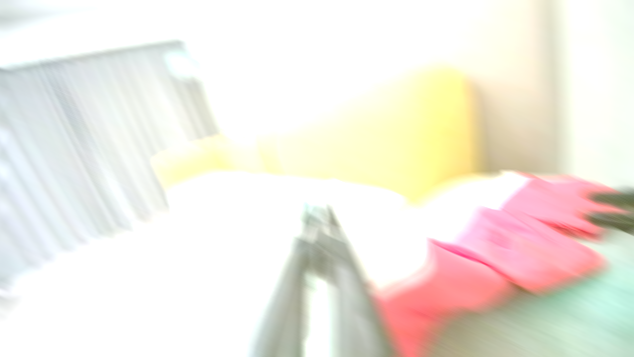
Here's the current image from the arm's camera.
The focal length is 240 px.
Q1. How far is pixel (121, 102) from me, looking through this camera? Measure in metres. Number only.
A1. 2.71

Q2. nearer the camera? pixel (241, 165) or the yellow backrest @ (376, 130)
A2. yellow backrest @ (376, 130)

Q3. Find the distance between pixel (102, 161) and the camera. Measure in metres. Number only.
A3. 2.66

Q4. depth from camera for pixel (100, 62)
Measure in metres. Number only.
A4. 2.56

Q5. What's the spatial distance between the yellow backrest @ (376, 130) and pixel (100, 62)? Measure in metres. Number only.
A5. 3.37

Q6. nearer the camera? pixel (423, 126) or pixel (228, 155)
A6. pixel (423, 126)

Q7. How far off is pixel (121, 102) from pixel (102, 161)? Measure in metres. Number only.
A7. 0.72

